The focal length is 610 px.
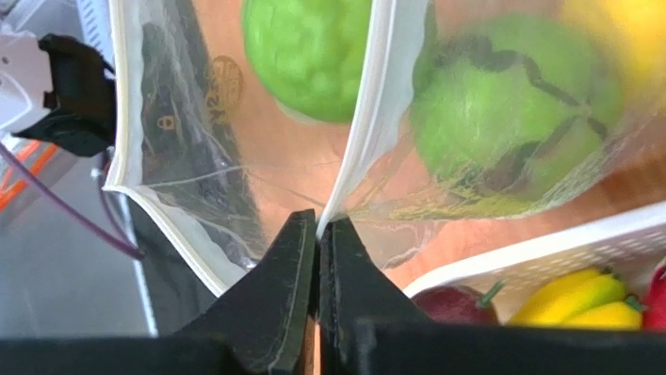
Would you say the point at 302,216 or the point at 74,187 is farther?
the point at 74,187

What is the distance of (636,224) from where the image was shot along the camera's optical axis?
273 millimetres

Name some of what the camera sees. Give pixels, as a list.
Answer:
- zipper (373, 27)

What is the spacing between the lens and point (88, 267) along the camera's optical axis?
2.155 feet

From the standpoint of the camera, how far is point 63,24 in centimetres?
71.2

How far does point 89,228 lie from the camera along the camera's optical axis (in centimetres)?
62.7

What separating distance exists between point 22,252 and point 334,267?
0.741 m

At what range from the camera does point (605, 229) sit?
0.281m

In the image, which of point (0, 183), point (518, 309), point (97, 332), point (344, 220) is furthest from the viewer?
point (0, 183)

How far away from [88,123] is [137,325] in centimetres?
22.1

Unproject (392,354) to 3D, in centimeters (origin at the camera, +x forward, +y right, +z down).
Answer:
(3.5, 0.3, 0.9)

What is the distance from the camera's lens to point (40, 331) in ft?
2.308

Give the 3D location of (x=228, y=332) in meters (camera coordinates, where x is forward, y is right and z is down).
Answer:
(0.079, -0.013, 0.018)

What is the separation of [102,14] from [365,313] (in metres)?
0.673

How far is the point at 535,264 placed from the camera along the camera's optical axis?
30.6cm

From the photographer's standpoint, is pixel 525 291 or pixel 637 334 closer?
pixel 637 334

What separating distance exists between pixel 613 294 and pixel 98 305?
520 millimetres

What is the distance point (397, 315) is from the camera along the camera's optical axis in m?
0.085
